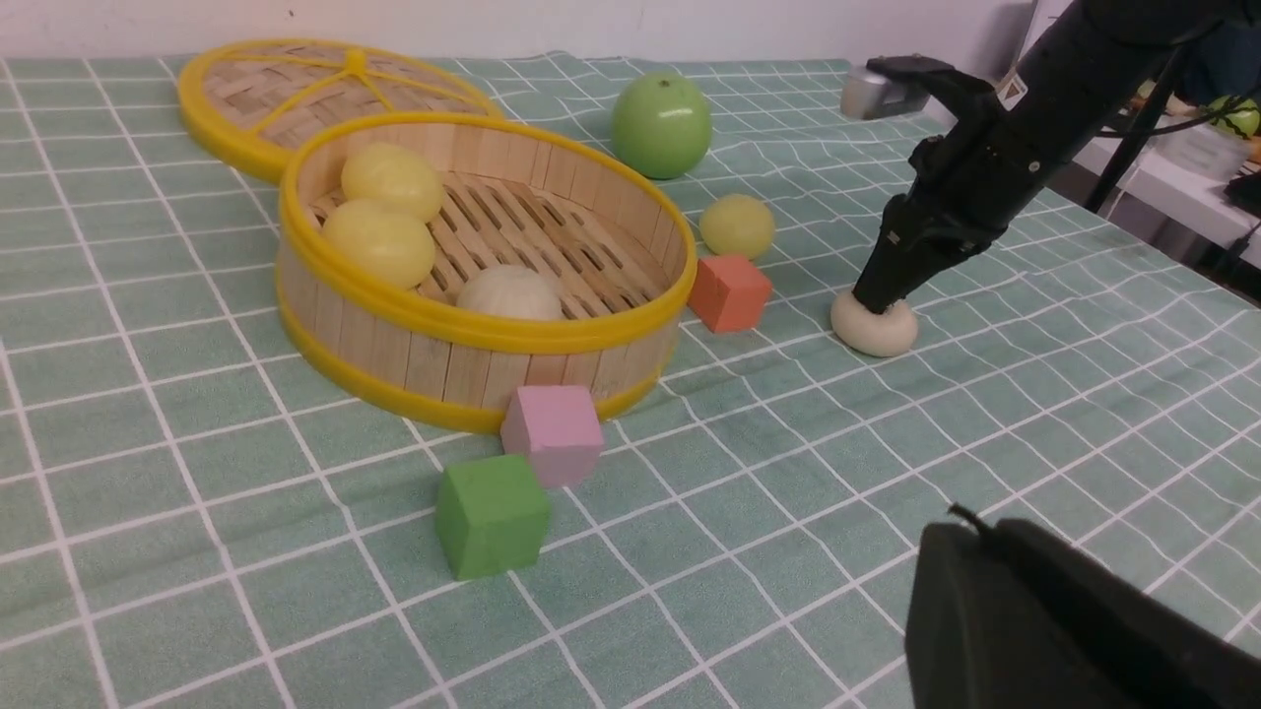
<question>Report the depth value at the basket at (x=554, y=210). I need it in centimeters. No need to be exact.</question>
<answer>56</answer>
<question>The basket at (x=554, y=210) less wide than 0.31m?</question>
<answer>yes</answer>
